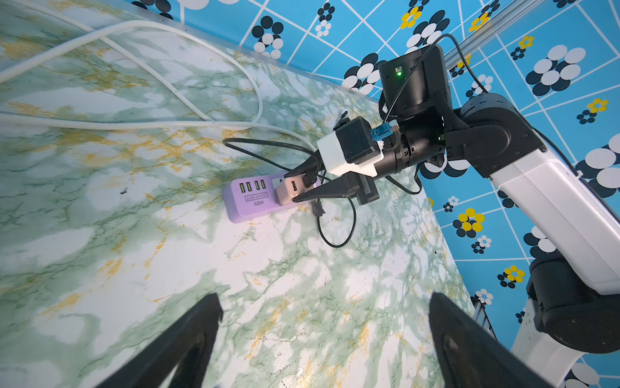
**Question:** Is the pinkish cube charger at 288,189 left or right of the gripper, and by how much?
**Answer:** Left: 4.1 cm

**Question:** Relative to the gripper, how far over to the left or right is the lilac power strip at 251,199?
**Answer:** Left: 9.3 cm

**Question:** What forward distance along the approach axis separates the fingertips from the lilac power strip at 251,199?
**Answer:** 18.9 cm

**Question:** What's the along-axis gap between the gripper tips and the pinkish cube charger at 288,189?
**Answer:** 18.3 cm

